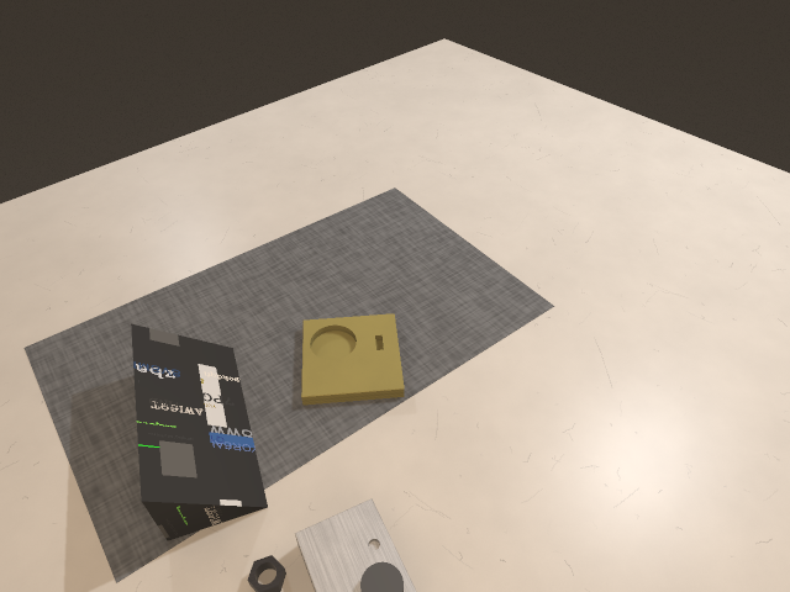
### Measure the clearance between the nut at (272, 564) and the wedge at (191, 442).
0.036 metres

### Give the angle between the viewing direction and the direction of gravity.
46°

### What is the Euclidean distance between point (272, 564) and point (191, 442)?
0.097 metres

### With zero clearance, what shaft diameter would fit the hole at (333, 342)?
0.038 metres

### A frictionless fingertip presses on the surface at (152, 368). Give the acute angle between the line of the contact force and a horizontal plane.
50°

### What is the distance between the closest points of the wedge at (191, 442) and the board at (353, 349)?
0.041 metres

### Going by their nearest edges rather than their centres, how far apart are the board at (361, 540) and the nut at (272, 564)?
0.012 metres

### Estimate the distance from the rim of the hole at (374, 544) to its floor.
0.003 metres

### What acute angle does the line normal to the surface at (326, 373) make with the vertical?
0°

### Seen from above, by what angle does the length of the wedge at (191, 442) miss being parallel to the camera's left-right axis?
70°

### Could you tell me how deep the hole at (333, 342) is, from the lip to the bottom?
0.007 metres

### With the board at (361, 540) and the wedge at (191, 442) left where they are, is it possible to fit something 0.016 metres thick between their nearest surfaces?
yes

